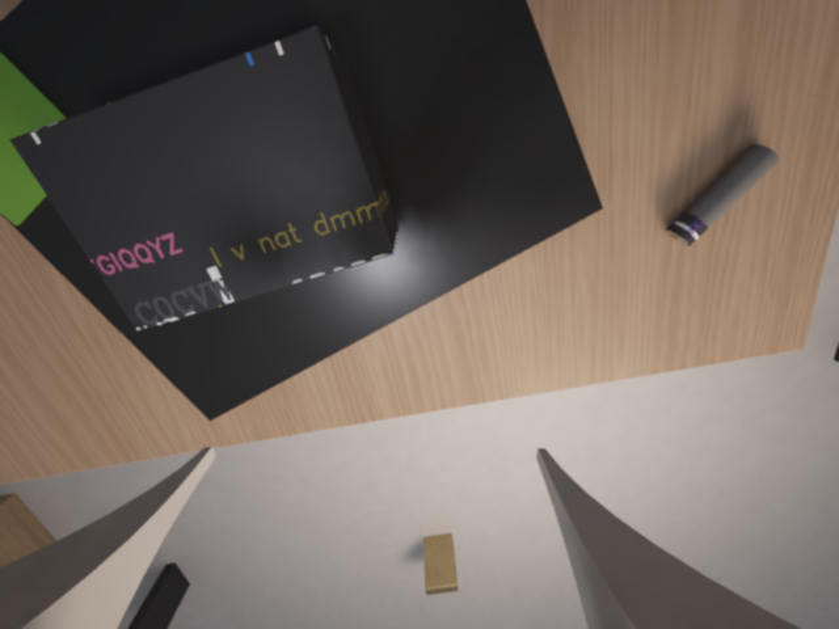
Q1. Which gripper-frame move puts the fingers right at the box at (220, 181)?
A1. Left by 7.8 centimeters, up by 7.5 centimeters, forward by 8.9 centimeters

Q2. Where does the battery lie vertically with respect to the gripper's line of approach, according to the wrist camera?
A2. Up by 6.5 centimeters

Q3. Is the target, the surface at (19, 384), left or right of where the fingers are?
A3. Left

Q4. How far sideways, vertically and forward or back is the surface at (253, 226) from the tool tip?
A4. Left by 6.7 centimeters, up by 5.5 centimeters, forward by 9.0 centimeters

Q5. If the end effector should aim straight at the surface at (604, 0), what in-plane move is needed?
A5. Right by 11.3 centimeters, up by 16.5 centimeters

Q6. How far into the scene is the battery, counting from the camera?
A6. Approx. 23.0 centimeters

